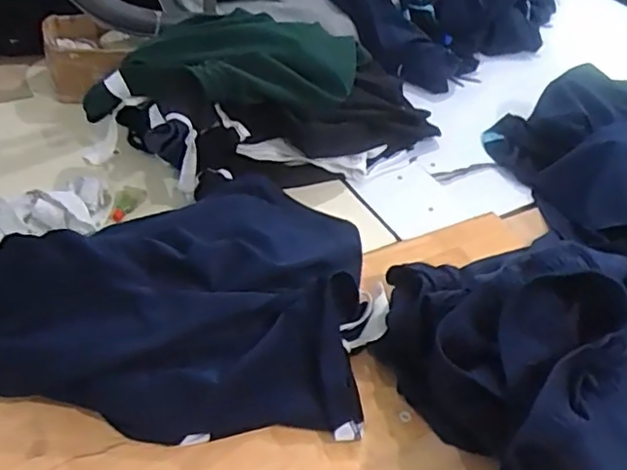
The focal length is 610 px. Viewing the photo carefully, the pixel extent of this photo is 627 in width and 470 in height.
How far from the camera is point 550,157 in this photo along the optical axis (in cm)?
102.1

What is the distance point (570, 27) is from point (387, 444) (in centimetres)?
138.8

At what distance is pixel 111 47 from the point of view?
0.98 metres

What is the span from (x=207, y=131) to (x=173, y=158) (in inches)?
2.43

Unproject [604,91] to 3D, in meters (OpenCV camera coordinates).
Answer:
(0.505, -0.250, 1.039)

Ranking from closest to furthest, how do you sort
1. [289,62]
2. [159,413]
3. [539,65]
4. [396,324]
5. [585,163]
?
[159,413] → [396,324] → [289,62] → [585,163] → [539,65]

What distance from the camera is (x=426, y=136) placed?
1046 mm

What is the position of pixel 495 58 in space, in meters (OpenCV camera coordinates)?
(0.418, -0.405, 1.377)

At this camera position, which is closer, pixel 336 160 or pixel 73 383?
pixel 73 383

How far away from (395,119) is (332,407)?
0.55 m

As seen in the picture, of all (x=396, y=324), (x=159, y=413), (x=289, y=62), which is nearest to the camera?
(x=159, y=413)

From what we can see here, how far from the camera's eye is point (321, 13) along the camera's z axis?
111.9cm

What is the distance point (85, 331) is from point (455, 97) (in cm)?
87.1

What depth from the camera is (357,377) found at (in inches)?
26.45

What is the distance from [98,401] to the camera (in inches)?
23.07

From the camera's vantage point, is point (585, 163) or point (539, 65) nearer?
point (585, 163)

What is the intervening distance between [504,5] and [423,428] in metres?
1.12

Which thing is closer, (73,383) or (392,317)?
(73,383)

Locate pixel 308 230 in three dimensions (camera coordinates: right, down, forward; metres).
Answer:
(-0.006, -0.006, 0.807)

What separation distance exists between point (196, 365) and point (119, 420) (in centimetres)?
8.6

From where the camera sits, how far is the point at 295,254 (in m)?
0.73

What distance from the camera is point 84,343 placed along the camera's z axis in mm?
593

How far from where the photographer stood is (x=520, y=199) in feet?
3.26
